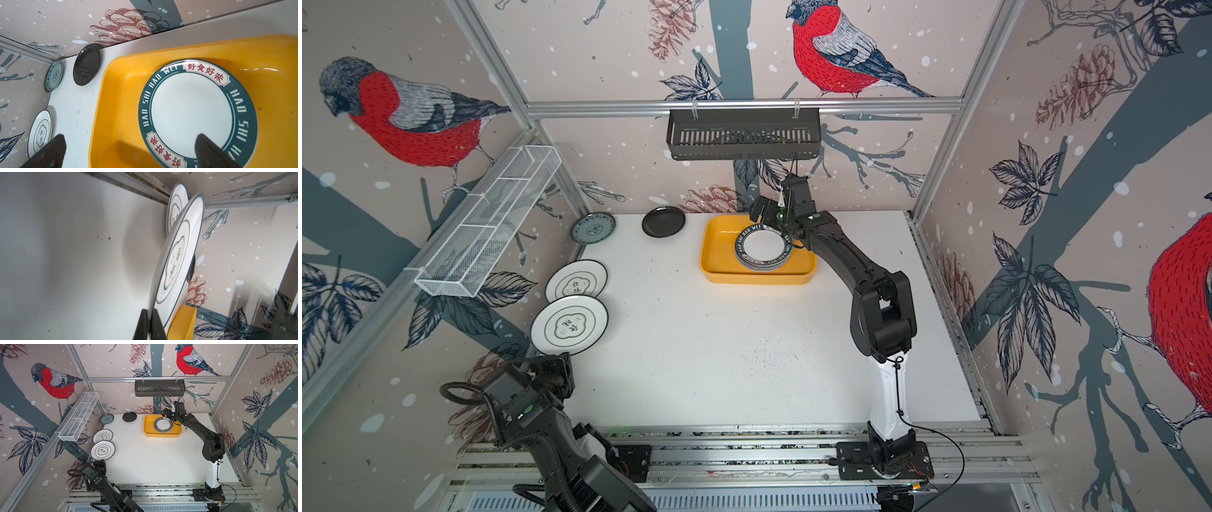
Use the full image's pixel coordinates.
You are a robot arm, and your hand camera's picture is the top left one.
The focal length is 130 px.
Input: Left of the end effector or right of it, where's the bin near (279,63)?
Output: right
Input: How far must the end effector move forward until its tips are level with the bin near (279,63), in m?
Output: approximately 0.109 m
